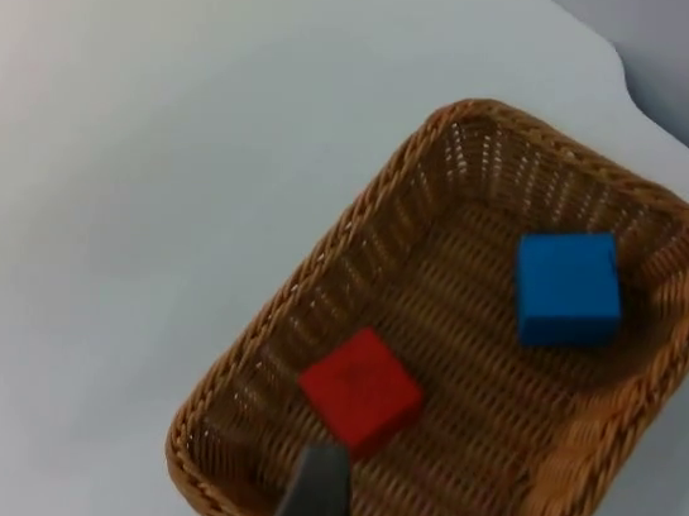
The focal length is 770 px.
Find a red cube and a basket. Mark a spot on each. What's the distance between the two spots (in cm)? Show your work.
Red cube: at (360, 391), depth ≈ 40.7 cm
Basket: at (524, 435), depth ≈ 43.9 cm
Offset across the image ≈ 9.9 cm
Depth offset = 43.9 - 40.7 = 3.2 cm
Straight-line distance = sqrt(offset across the image^2 + depth offset^2) = sqrt(9.9^2 + 3.2^2) = 10.4 cm
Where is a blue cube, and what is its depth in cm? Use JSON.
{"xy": [569, 302], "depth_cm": 41.1}
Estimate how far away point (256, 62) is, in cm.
57.8
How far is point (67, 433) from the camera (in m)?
0.483
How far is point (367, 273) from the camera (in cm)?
47.0
